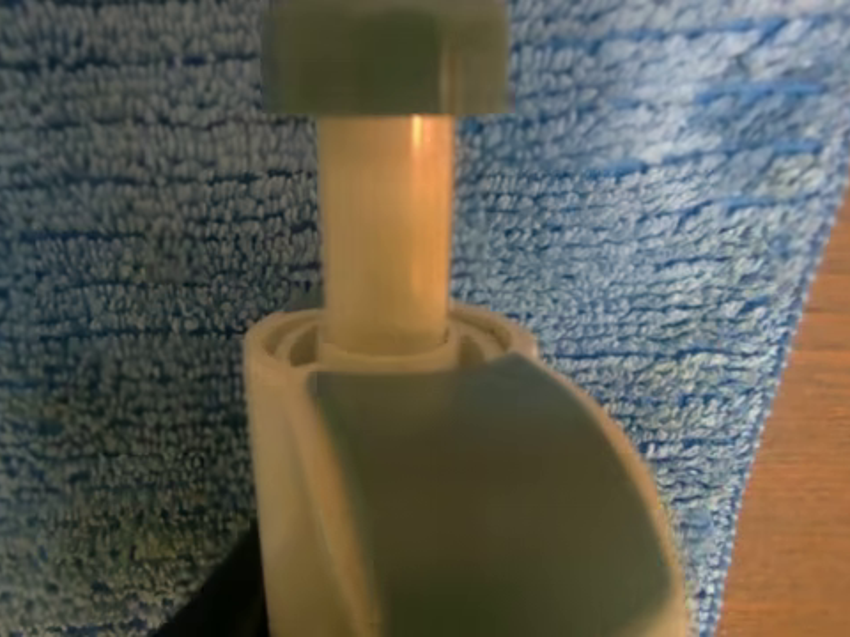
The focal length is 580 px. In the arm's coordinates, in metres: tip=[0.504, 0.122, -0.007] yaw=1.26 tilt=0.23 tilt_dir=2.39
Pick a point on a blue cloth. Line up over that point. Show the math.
Blue cloth: pixel (61, 184)
Where the gripper would land: (362, 532)
Error right in the image ~ -0.039 m
Error up in the image ~ 0.057 m
Image right, in the arm's axes = (cos(yaw), sin(yaw)) = (cos(1.26), sin(1.26)) = (0.306, 0.952)
Image up, in the arm's axes = (-sin(yaw), cos(yaw)) = (-0.952, 0.306)
Move = error right * image right + error up * image up = -0.039 * (0.306, 0.952) + 0.057 * (-0.952, 0.306) = (-0.066, -0.020) m
New position = tip + move = (0.504, 0.122) + (-0.066, -0.020) = (0.438, 0.102) m
Distance to move = sqrt((-0.066)**2 + (-0.020)**2) = 0.069 m
Lined up before the move (within 0.02 m)? 0.069 >= 0.02, so no
